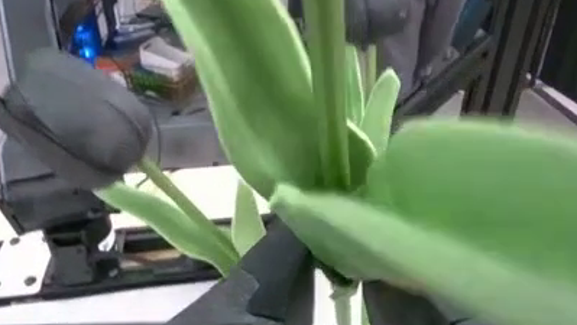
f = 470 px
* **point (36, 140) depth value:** 14 centimeters.
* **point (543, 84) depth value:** 235 centimeters.
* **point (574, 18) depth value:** 214 centimeters.
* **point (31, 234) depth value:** 47 centimeters.
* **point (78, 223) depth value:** 39 centimeters.
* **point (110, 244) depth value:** 44 centimeters.
